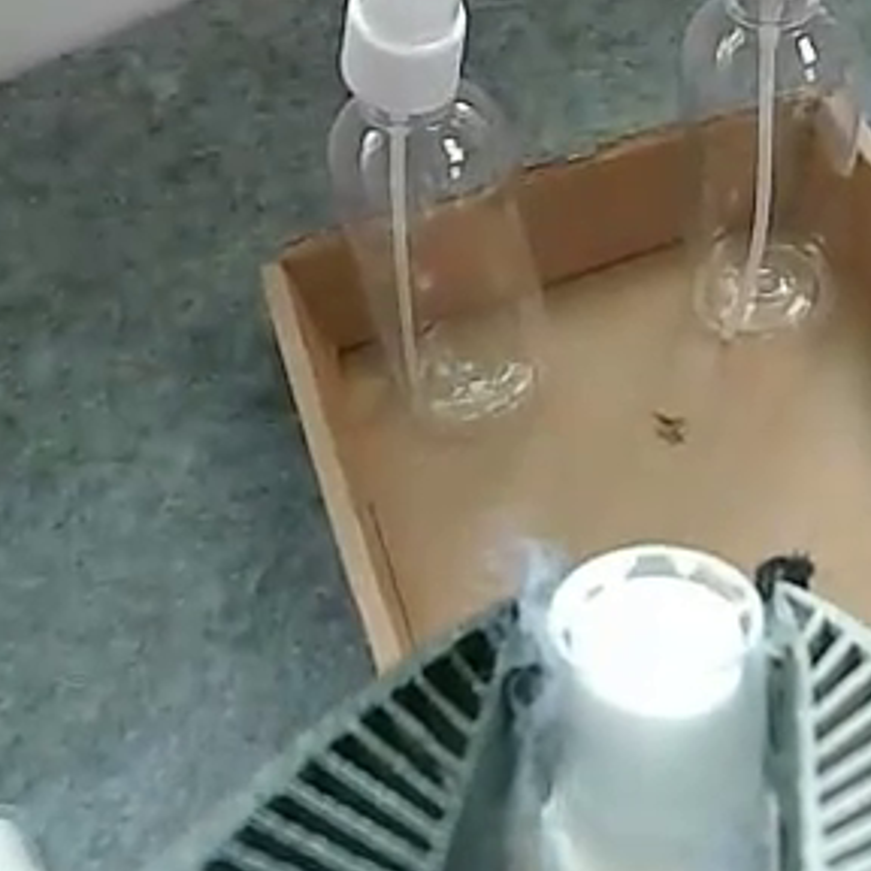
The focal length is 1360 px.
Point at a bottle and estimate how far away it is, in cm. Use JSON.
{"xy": [424, 158], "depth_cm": 27.2}
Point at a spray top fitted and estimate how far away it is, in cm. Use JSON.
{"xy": [406, 34], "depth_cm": 24.4}
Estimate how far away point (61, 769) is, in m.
0.306
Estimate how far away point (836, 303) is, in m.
0.359
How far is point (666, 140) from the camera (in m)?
0.343
